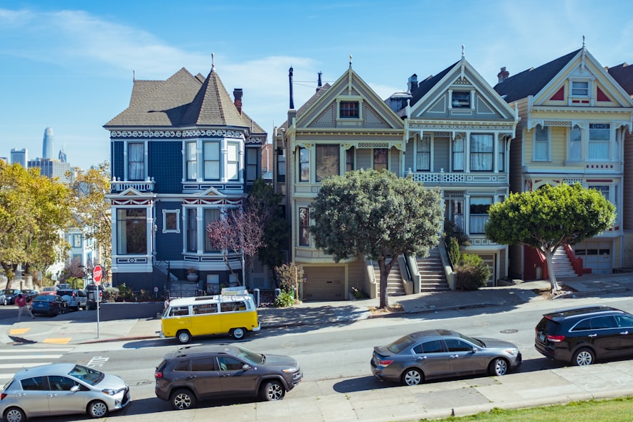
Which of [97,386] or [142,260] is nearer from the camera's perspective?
[97,386]

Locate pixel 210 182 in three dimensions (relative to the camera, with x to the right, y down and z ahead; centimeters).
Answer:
(-584, -154, 3273)

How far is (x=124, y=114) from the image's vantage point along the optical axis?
3351 cm

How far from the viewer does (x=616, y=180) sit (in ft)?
110

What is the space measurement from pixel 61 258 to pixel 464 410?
45990mm

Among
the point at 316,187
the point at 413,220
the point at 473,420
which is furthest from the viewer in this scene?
the point at 316,187

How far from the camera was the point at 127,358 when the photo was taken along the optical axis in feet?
69.8

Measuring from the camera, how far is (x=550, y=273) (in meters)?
27.6

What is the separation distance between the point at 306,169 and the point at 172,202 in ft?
25.7

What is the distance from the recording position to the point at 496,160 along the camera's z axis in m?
32.8

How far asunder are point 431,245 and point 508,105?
11.4 m

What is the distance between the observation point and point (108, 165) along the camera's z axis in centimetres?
5228

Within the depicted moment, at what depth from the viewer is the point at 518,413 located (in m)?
12.8

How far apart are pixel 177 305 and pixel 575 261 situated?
70.0 ft

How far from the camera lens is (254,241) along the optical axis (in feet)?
101

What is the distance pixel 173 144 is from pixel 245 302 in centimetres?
1324

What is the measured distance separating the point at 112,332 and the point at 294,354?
9.81 meters

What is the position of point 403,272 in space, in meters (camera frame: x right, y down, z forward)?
(4.48, 3.16, 30.59)

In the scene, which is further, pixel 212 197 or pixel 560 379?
pixel 212 197

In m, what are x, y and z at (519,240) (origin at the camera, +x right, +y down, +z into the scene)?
(9.18, 1.33, 26.91)

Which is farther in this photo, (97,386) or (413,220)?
(413,220)

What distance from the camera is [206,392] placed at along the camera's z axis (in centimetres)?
1533

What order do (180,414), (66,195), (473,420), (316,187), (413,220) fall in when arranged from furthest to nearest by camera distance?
1. (66,195)
2. (316,187)
3. (413,220)
4. (180,414)
5. (473,420)
